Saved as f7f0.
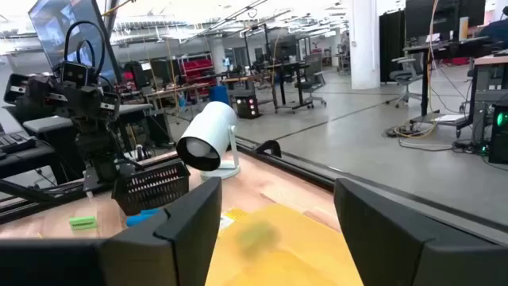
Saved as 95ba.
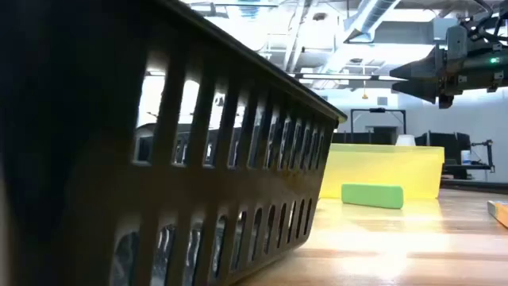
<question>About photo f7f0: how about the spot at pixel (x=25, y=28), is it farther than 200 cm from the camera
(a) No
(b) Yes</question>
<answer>b</answer>
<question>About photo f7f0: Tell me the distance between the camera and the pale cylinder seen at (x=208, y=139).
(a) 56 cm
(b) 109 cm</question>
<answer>a</answer>
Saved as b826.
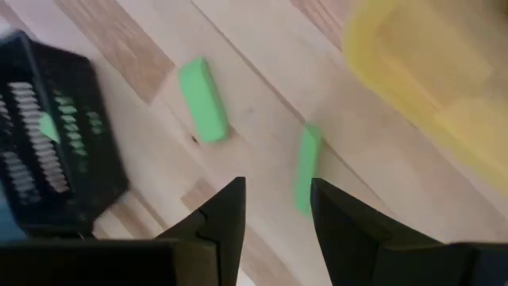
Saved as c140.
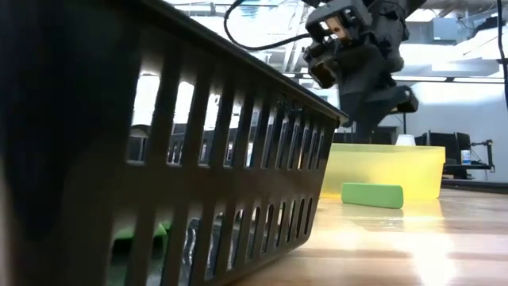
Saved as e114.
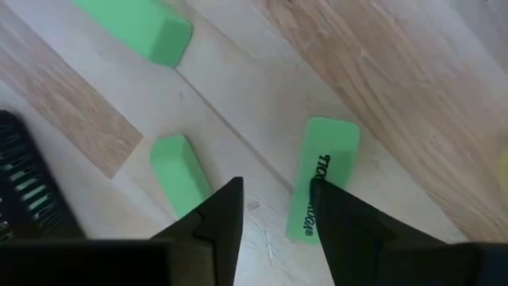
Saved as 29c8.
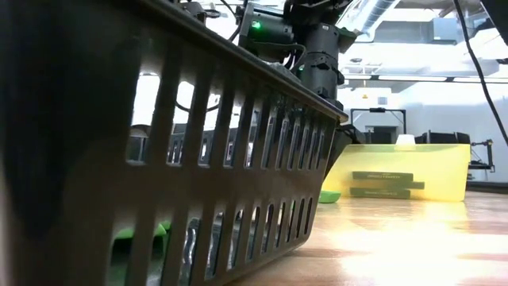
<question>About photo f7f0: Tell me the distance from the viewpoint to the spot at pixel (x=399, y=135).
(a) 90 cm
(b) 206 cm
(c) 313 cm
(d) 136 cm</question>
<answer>c</answer>
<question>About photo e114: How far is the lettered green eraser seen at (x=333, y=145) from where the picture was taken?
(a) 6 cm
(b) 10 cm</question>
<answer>b</answer>
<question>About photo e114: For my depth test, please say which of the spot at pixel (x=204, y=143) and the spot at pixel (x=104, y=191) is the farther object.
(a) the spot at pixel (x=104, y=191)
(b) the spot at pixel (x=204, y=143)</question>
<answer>a</answer>
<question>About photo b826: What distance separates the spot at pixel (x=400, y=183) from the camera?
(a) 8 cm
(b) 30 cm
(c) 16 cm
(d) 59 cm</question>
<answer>c</answer>
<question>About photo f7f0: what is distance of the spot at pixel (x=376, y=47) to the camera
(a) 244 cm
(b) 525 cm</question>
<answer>b</answer>
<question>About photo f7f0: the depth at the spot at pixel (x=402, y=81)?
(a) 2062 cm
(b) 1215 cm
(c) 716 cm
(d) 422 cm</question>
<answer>d</answer>
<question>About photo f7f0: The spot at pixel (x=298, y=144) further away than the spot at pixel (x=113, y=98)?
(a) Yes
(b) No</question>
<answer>a</answer>
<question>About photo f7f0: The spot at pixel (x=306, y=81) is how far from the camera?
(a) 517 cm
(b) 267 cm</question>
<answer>a</answer>
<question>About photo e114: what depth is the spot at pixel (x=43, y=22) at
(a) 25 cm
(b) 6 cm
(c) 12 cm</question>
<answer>c</answer>
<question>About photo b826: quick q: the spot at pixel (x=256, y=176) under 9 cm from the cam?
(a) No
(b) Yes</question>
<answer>a</answer>
